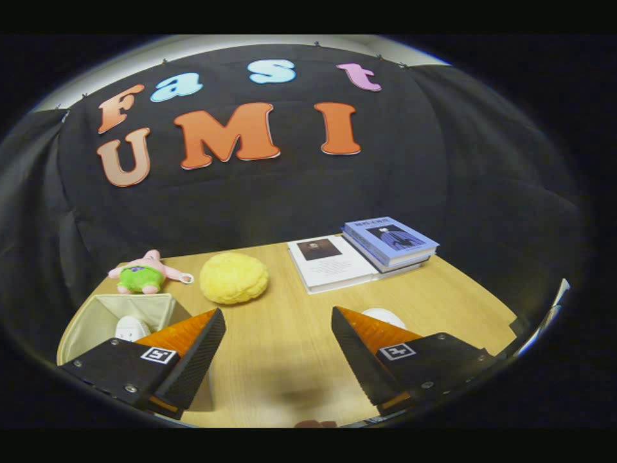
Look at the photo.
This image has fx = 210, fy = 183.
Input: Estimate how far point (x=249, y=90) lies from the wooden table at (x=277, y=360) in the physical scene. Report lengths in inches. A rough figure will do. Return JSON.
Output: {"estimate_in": 35}
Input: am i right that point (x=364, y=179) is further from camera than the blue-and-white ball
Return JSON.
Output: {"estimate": null}
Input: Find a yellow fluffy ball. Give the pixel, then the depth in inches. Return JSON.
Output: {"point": [233, 277], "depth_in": 16}
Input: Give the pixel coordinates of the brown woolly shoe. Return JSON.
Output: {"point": null}
